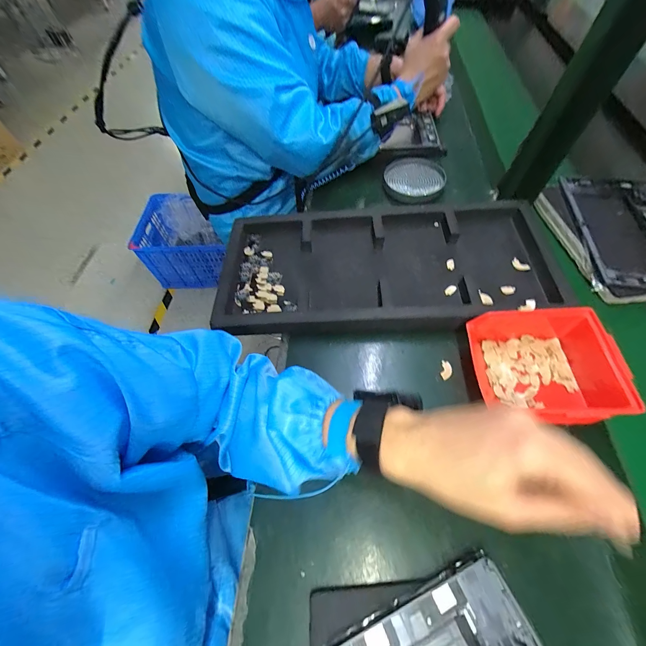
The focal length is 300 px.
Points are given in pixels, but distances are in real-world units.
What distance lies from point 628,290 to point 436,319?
278 mm

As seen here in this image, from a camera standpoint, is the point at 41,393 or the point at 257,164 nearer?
the point at 41,393

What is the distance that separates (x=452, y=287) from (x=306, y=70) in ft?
1.697

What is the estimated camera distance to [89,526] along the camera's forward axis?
0.639ft

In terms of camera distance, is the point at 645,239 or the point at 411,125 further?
the point at 411,125

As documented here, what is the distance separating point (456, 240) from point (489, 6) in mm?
1182

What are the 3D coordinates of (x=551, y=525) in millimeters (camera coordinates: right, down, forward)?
(151, 134, 196)

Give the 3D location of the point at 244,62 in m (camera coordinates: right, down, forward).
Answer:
(-0.126, -0.416, 0.473)

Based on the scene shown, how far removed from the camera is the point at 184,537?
0.276 m

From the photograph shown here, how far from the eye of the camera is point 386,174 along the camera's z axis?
1.911 feet

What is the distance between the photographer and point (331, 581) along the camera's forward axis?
0.926ft

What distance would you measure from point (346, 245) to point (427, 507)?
0.369 meters

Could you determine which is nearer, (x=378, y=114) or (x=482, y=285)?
(x=482, y=285)

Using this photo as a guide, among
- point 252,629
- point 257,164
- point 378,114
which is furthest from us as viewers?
point 257,164

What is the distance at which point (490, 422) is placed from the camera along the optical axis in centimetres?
20.6

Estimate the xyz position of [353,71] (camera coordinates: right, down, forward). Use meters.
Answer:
(0.071, -0.581, 0.683)

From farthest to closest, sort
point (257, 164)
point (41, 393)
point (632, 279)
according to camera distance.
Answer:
point (257, 164) → point (632, 279) → point (41, 393)

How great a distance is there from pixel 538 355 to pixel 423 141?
0.480 m

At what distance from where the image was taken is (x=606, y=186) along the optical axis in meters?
0.521

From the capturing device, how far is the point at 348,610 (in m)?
0.268

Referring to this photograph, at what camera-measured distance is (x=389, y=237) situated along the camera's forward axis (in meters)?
0.482

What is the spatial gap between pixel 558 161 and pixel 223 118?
1.869 feet

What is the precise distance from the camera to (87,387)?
19.0 centimetres
